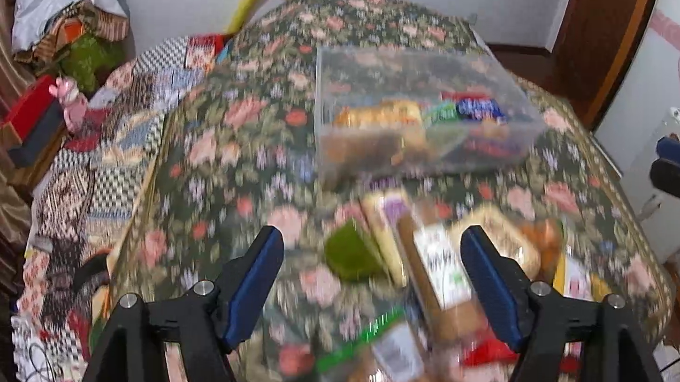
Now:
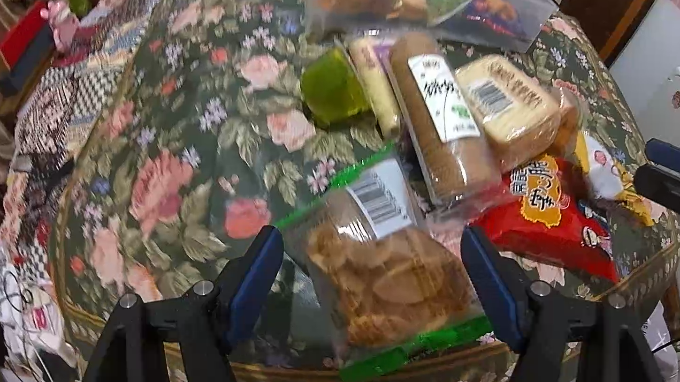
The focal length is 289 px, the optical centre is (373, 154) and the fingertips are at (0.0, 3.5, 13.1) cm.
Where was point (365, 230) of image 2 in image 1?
[388, 378]
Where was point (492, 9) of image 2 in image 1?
[488, 134]
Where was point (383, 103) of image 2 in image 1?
[394, 261]
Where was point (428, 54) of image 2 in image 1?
[429, 226]
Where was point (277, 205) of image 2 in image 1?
[318, 351]
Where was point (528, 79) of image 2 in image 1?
[515, 227]
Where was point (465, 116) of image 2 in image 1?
[460, 281]
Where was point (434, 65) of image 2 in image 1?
[435, 239]
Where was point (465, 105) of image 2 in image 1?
[459, 269]
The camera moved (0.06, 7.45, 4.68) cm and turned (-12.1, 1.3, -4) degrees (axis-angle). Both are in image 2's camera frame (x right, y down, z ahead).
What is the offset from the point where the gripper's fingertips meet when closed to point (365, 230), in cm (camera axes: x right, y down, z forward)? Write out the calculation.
Match in image 1: (388, 378)
Lens distortion: too large to triangulate
Estimated depth ≈ 11.3 cm
Right of the camera = (x − centre x) × depth / focal length = (365 − 373) × 11.3 / 289 = -0.3 cm
Down from the camera = (y − centre y) × depth / focal length = (230 − 154) × 11.3 / 289 = 3.0 cm
Offset = (right, down, depth) − fingertips = (-0.3, 3.0, 11.3) − (0.0, 3.5, 13.1) = (-0.3, -0.5, -1.8) cm
Between the fingers? yes
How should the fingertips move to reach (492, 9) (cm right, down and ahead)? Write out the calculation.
Match in image 1: (488, 134)
Lens distortion: too large to triangulate
Estimated depth ≈ 23.8 cm
Right of the camera ≈ 11.6 cm
Down from the camera ≈ -14.2 cm
Offset = (right, down, depth) − fingertips = (11.6, -14.2, 23.8) − (0.0, 3.5, 13.1) = (11.6, -17.7, 10.7) cm
Between the fingers? no
